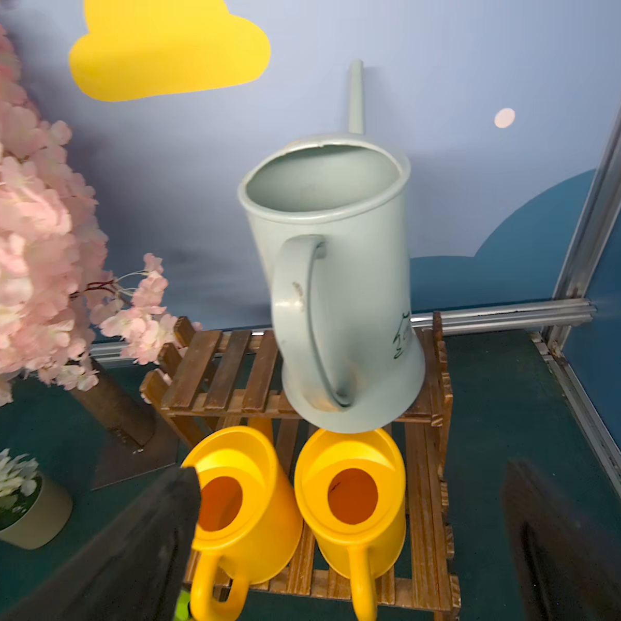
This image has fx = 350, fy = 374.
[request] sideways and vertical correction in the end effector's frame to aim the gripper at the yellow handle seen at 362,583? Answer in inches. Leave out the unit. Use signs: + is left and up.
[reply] -0.8, -8.0
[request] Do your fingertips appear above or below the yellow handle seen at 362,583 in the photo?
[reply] above
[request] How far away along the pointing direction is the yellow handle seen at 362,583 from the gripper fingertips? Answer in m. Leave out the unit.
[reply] 0.078
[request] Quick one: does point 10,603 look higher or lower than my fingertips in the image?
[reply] lower
